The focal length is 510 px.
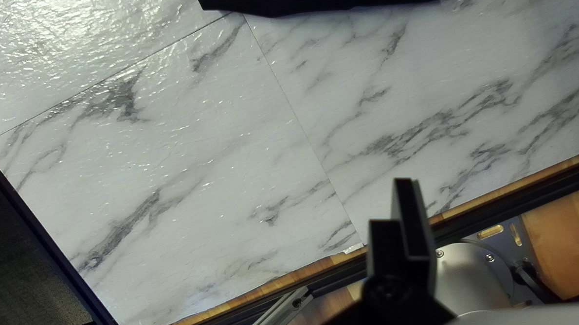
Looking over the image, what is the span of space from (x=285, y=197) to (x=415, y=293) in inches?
17.74

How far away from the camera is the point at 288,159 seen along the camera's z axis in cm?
53.6

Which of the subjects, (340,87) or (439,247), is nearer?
(340,87)

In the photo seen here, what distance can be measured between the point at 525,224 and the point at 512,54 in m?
0.187

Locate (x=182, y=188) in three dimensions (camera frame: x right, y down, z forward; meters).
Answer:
(-0.112, 0.029, 0.559)

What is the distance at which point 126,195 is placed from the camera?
0.568 meters

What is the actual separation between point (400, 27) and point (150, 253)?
1.187 ft

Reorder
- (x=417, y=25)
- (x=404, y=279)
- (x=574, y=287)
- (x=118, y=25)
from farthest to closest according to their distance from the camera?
(x=574, y=287) → (x=118, y=25) → (x=417, y=25) → (x=404, y=279)

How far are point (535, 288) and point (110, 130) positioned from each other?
486 millimetres

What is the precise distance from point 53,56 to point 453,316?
0.526 m

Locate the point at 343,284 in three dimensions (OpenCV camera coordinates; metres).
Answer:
(0.062, 0.138, 0.568)

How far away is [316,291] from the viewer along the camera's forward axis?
56.8cm

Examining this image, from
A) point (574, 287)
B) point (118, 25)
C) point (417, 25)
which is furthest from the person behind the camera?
point (574, 287)

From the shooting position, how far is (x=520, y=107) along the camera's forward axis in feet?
1.616

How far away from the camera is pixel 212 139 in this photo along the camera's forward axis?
0.538 m

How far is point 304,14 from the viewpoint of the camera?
1.607ft

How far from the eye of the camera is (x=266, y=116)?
0.525 m

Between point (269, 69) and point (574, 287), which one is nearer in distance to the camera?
point (269, 69)

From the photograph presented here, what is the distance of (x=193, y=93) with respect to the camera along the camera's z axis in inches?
20.70

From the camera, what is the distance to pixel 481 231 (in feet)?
1.759

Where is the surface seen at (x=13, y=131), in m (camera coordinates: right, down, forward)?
(-0.279, -0.031, 0.558)

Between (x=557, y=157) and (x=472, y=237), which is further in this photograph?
(x=472, y=237)

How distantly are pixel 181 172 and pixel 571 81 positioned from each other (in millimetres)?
405
